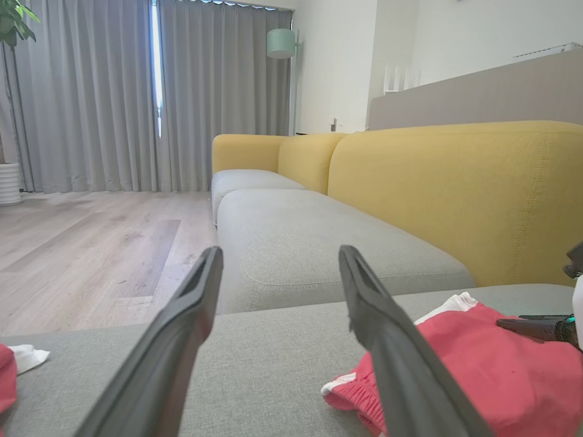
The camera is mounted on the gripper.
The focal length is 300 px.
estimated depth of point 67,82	10 ft.
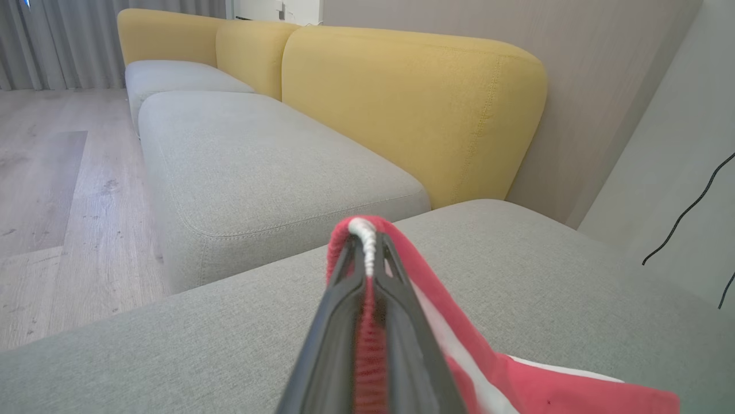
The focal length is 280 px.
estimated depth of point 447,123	2 ft.
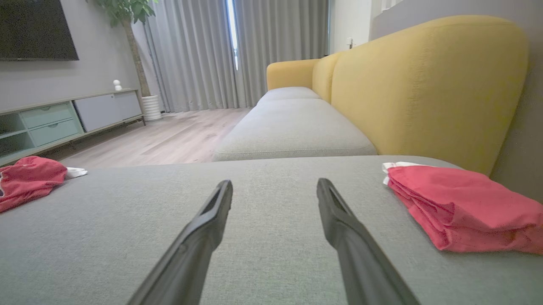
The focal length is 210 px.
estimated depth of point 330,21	10 ft.
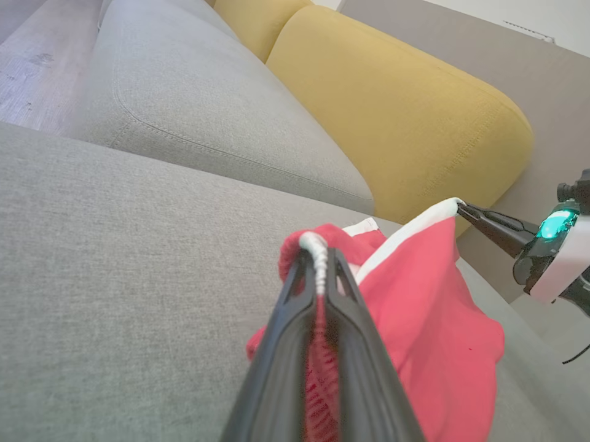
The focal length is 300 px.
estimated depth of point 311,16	4 ft.
